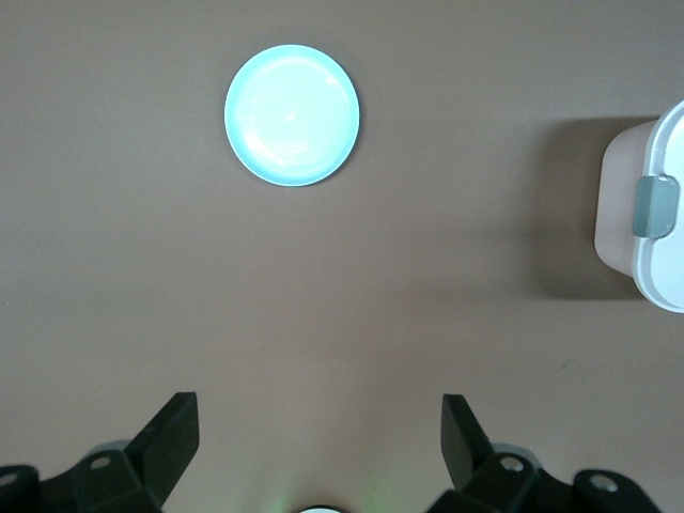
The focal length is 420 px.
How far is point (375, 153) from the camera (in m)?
0.585
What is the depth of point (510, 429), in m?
0.656
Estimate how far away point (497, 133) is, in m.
0.571
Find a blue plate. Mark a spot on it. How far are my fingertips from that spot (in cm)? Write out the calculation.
Where the fingertips would meet: at (319, 417), depth ≈ 16.4 cm
Blue plate: at (292, 114), depth ≈ 57.6 cm
Ahead = object depth - fingertip depth = 57.6 - 16.4 = 41.2 cm
Right of the fingertips ≈ -6.4 cm
Down from the fingertips ≈ -26.6 cm
Total distance = √(ahead² + right² + down²) = √(41.2² + (-6.4)² + (-26.6)²) = 49.5 cm
